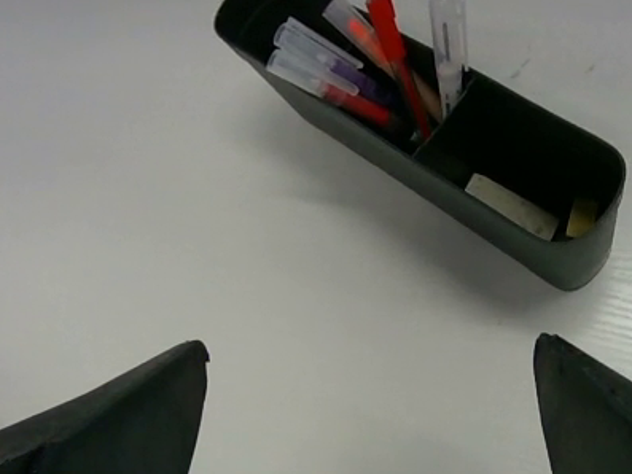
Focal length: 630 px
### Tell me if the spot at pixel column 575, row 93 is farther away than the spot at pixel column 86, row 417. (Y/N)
Y

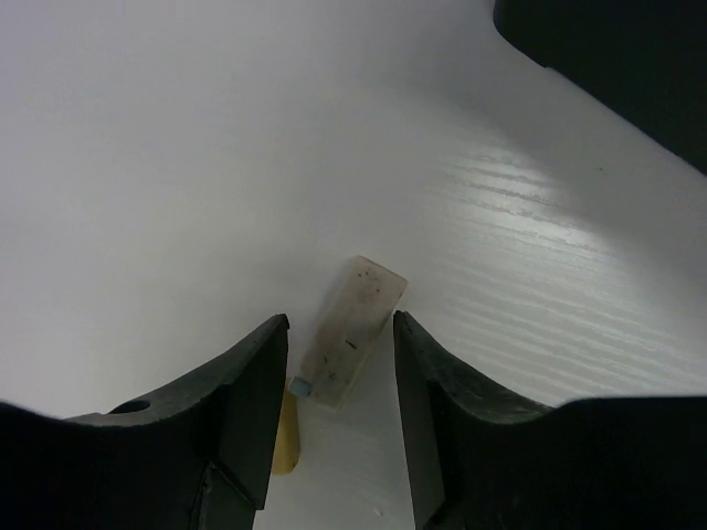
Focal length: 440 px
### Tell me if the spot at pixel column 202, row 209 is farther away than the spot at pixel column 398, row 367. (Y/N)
Y

